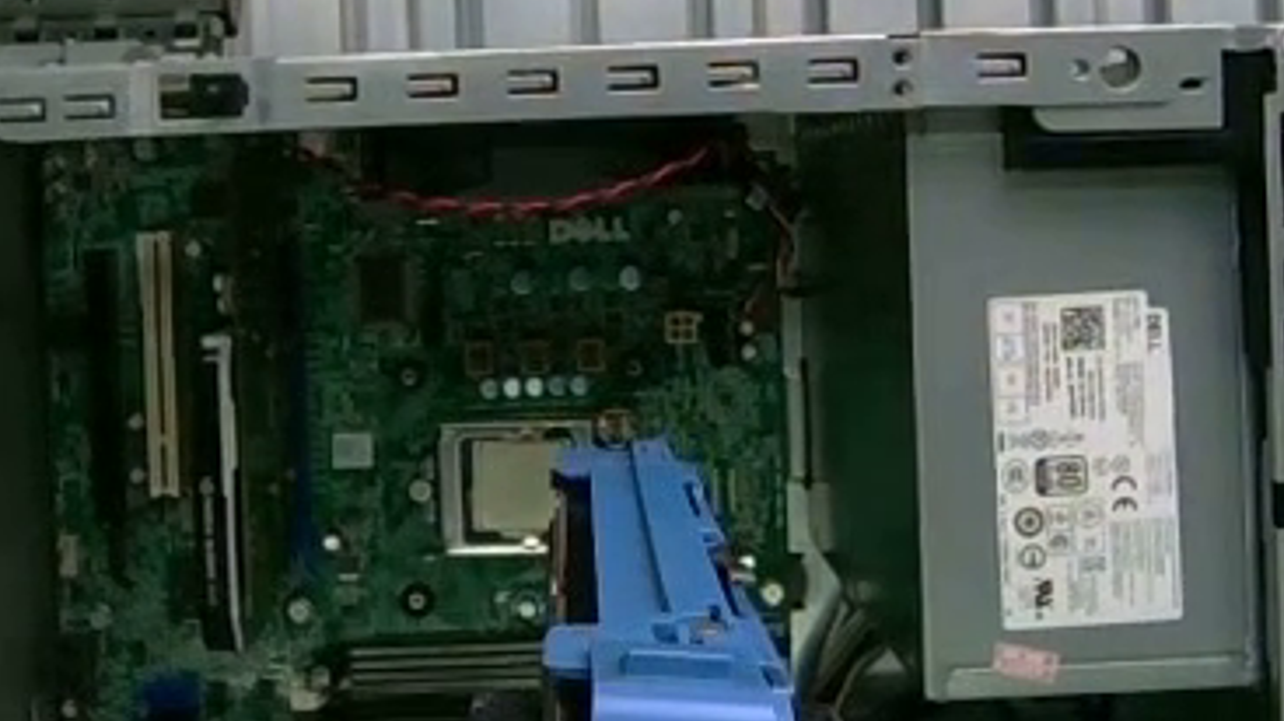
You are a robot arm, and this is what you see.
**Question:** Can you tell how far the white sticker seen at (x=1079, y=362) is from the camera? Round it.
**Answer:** 13 in

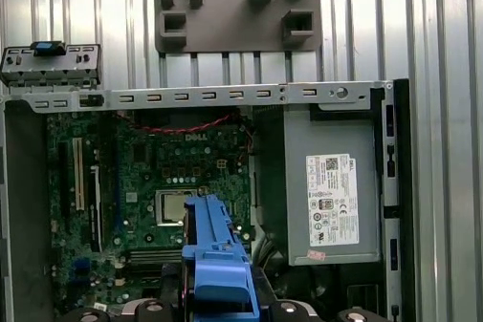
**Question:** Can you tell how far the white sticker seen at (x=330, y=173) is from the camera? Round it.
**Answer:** 13 in

